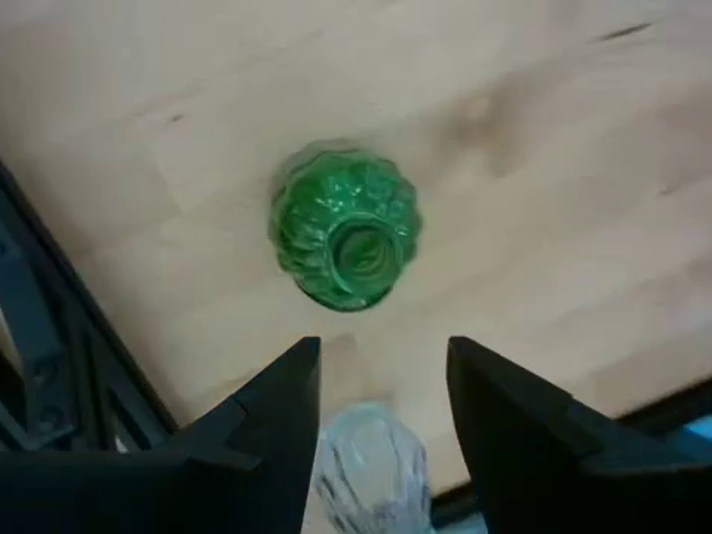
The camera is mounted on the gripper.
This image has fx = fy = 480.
Query: Relative to the camera, is the surface at (459, 367) nearer than the surface at (146, 88)? (yes/no)
Result: yes
Query: In this picture, how far from the camera is the small green vase seen at (347, 245) (cm)?
Result: About 18.1 cm.
Query: Where along the depth axis is the surface at (205, 37), counting from the camera (cm)?
Result: Estimated at 20.1 cm.
